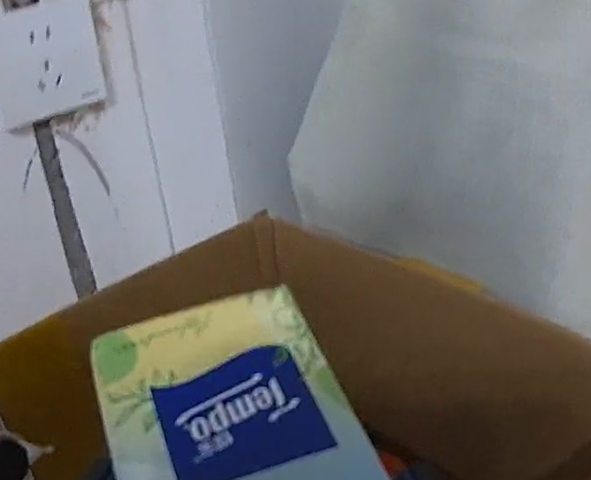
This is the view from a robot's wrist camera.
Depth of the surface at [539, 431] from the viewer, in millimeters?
228 mm.
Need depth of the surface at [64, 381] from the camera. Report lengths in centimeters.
26.1 cm.
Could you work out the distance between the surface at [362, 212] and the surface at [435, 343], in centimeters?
7.6 cm.
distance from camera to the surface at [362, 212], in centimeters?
27.9 cm.
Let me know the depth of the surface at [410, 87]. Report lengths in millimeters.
222 mm.
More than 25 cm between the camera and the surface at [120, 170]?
Yes.
